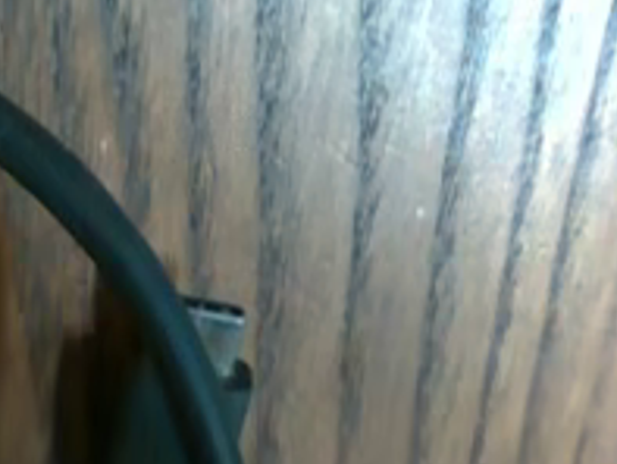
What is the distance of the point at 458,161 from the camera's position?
99 millimetres

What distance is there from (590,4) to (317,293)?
35 mm

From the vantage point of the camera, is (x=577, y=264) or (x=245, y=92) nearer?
(x=245, y=92)

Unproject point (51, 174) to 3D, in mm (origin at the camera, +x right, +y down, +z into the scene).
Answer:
(-21, -5, 83)

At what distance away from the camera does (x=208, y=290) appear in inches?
3.76

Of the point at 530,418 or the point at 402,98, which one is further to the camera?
the point at 530,418

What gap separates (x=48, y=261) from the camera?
88mm

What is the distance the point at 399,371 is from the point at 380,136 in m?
0.026

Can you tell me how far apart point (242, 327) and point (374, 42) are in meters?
0.028

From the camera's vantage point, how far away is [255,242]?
0.312 feet

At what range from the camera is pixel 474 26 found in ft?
0.308

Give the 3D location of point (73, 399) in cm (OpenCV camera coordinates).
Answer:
(-2.3, 1.6, 9.5)

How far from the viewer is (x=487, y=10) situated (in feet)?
0.308

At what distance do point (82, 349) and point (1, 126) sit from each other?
0.93 inches

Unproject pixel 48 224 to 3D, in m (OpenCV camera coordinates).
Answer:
(-0.023, -0.001, 0.087)

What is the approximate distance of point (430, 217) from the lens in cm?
10.1

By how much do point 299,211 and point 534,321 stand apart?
0.031m

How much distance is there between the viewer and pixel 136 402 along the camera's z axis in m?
0.096

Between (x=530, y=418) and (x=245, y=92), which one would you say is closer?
(x=245, y=92)

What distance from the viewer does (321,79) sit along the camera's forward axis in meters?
0.091
